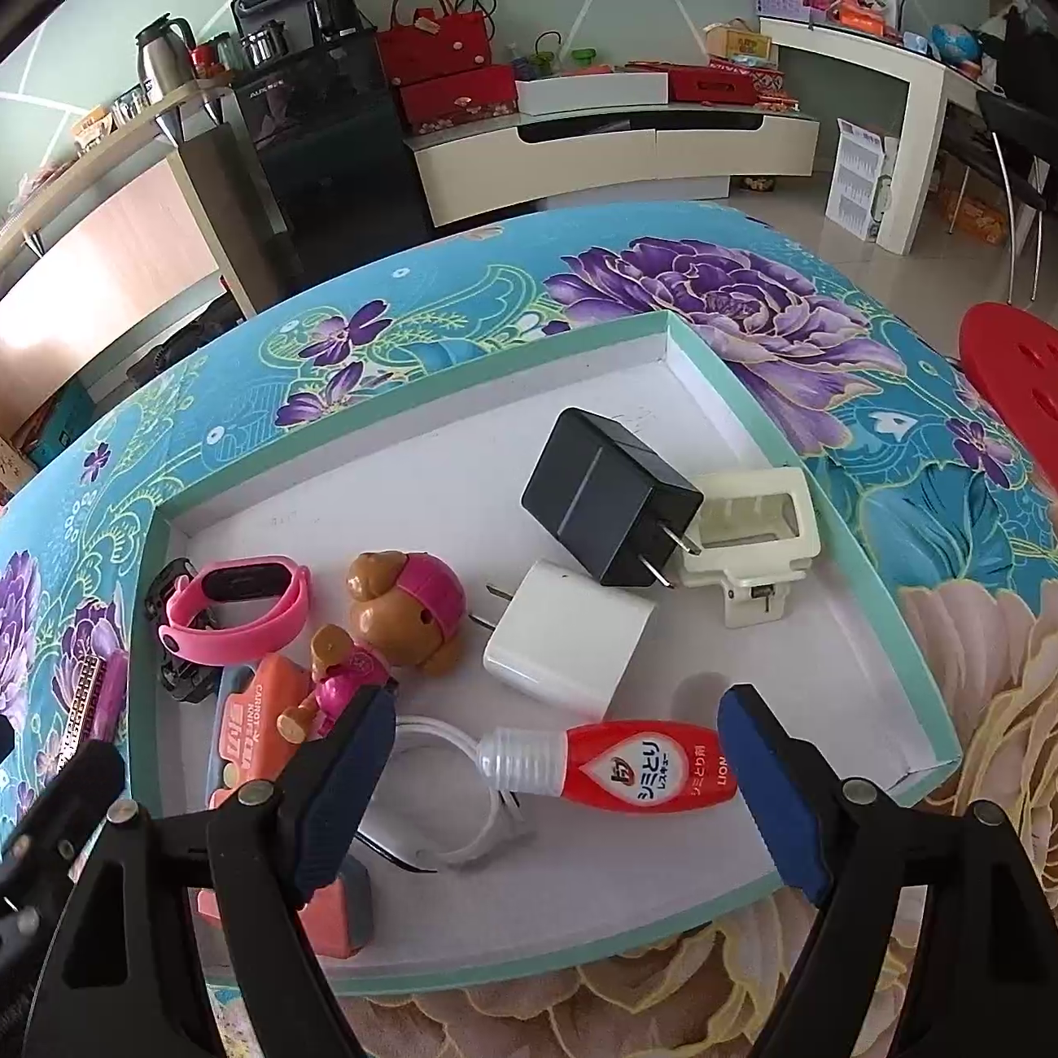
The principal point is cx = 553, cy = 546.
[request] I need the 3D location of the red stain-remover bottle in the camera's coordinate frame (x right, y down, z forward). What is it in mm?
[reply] (18, 56, 126)
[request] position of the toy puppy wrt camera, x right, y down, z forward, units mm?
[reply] (-45, 13, 150)
